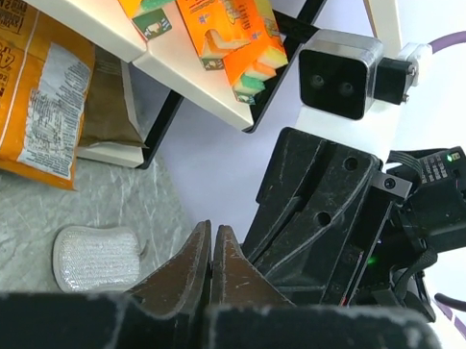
Question: how much further does the gripper need to advance to be level with the orange snack bag at pixel 8,70
Answer: About 254 mm

Question: Figure out whether the orange snack bag at pixel 8,70 lies left or right of the hand.
Answer: Left

